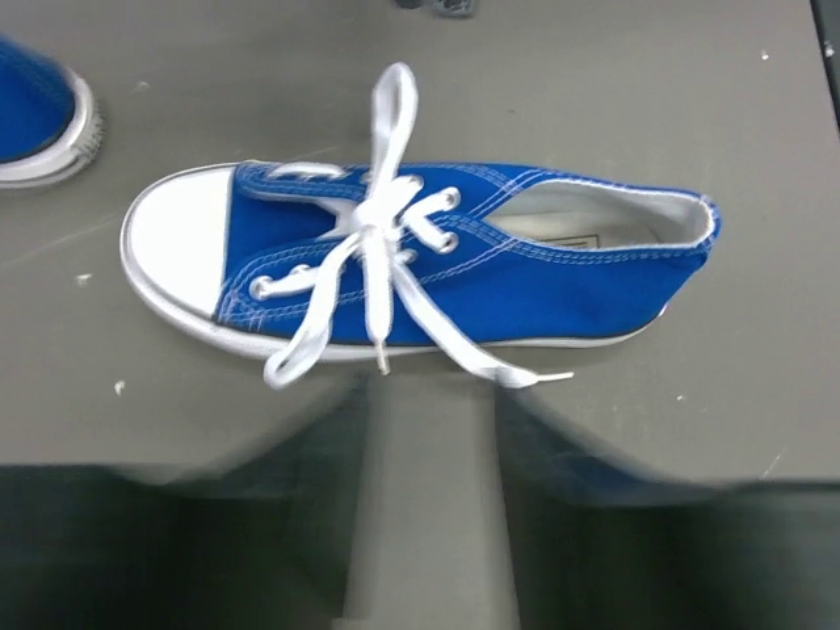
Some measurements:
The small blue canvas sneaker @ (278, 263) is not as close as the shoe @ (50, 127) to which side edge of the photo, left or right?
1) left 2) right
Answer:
1)
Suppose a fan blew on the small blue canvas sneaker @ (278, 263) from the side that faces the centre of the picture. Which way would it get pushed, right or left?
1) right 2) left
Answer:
2)
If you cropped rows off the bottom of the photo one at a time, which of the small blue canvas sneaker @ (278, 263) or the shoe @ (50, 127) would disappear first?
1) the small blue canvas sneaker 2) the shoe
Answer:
1)
